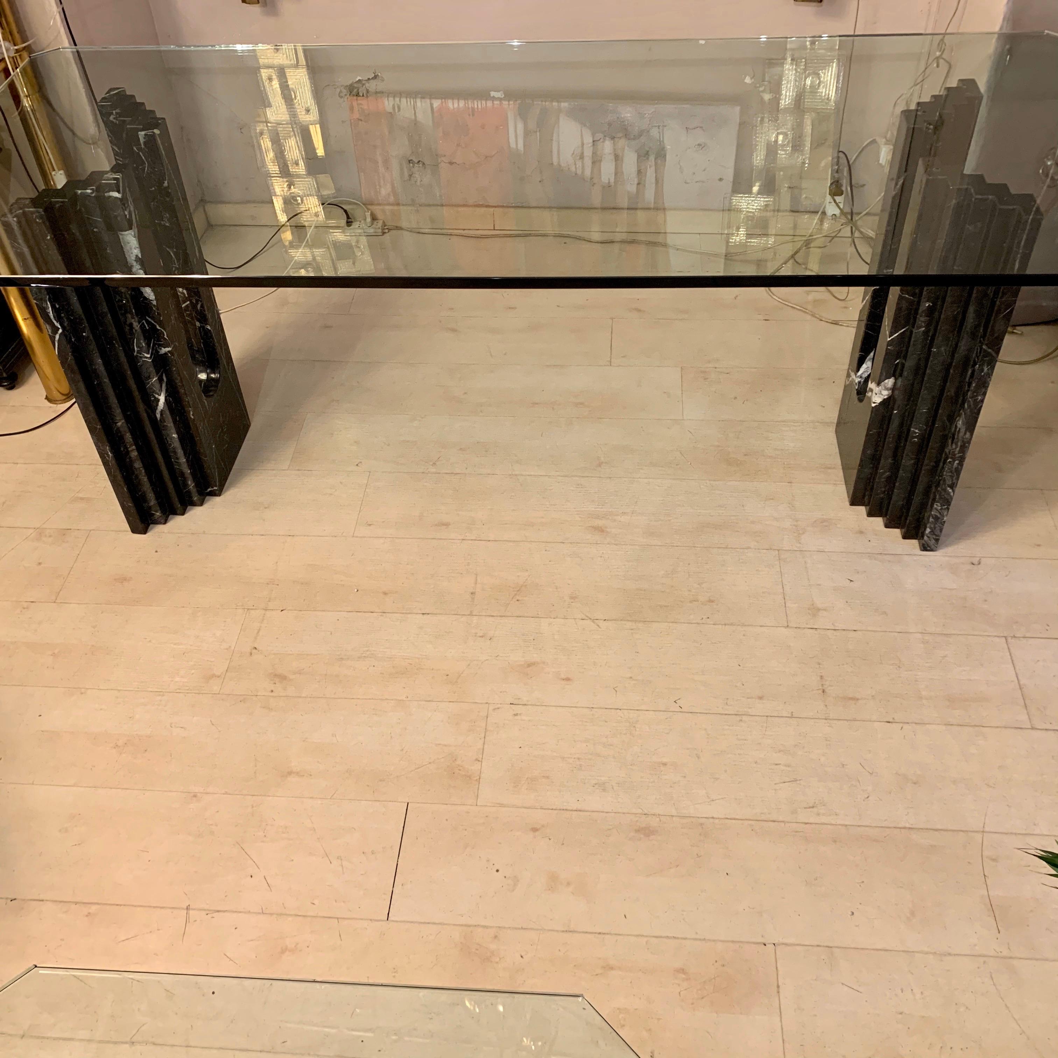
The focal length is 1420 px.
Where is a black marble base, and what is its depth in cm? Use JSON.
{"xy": [935, 363], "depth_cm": 262.1}
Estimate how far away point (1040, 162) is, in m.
2.484
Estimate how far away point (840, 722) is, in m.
2.555
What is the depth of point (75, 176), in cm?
267.9
